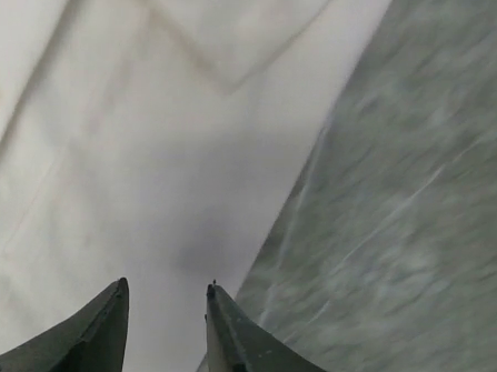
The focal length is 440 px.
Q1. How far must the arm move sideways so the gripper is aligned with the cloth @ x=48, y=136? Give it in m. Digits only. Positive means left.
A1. 0.057

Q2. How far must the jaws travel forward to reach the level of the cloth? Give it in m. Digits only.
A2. 0.080

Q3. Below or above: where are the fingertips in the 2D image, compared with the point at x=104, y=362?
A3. above

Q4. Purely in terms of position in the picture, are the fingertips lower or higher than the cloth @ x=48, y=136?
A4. lower

